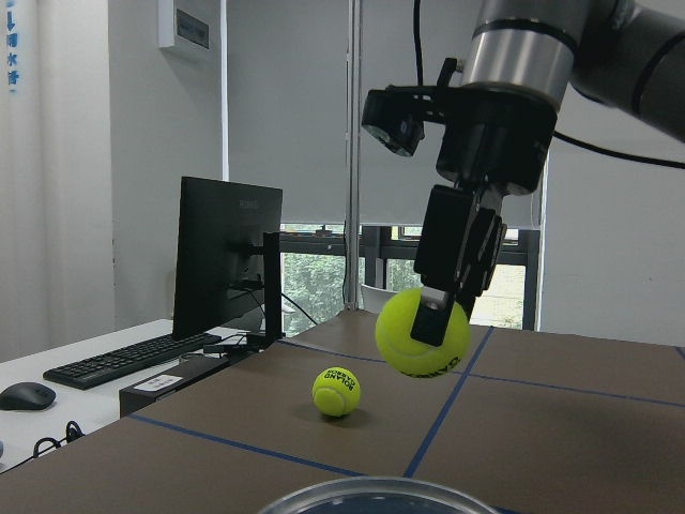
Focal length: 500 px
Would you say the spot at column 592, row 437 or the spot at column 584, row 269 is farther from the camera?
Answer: the spot at column 584, row 269
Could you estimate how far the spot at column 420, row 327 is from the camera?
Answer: 0.32 m
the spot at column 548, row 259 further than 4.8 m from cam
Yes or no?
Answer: no
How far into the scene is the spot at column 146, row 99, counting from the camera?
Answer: 2.27 m
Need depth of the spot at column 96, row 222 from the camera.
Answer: 2.17 m
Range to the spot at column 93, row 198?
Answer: 2.16 m
